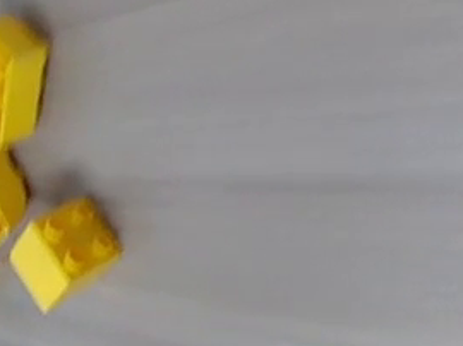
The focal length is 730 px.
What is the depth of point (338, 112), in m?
0.218
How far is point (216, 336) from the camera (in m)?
0.292
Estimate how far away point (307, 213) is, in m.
0.239
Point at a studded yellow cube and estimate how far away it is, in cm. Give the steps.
Pixel: (62, 250)
Endpoints: (41, 217), (85, 283)
Size in the image = sqrt((85 - 41)**2 + (283 - 217)**2) = 79 px
Physical size ~ 3.3 cm
Depth = focal length * physical size / size in the image = 730 * 3.3 / 79 = 30.5 cm
